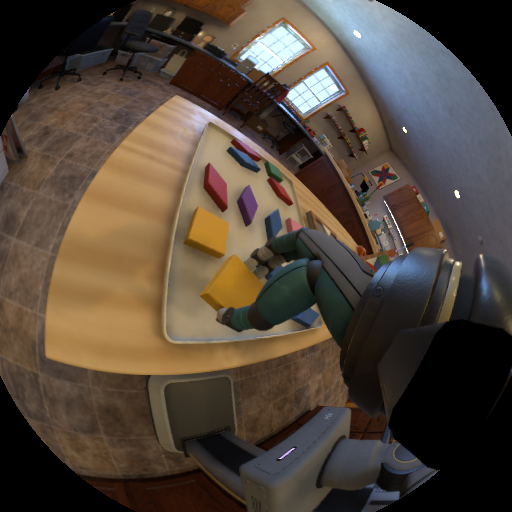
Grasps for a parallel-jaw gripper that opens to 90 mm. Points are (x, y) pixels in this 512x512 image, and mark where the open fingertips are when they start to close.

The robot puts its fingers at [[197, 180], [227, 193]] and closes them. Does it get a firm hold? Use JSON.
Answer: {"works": true}

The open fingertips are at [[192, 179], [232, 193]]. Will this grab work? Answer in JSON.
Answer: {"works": true}

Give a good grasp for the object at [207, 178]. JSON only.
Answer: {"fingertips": [[192, 181], [231, 193]]}

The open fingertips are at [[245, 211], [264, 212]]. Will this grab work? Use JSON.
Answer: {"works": false, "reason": "finger_hits_object"}

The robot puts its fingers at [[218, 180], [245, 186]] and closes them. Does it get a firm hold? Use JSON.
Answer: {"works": false, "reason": "slips"}

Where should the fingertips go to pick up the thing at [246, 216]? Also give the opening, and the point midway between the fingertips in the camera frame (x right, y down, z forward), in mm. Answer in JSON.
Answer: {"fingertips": [[239, 183], [255, 222]], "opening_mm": 87, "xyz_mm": [-16, -100, 302]}

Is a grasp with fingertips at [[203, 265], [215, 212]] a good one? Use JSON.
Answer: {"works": true}

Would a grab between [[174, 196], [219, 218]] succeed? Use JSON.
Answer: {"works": false, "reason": "slips"}

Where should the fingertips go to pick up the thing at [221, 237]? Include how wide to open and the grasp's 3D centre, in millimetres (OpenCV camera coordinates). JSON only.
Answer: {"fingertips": [[181, 222], [228, 245]], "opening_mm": 73, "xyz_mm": [-64, -28, 211]}

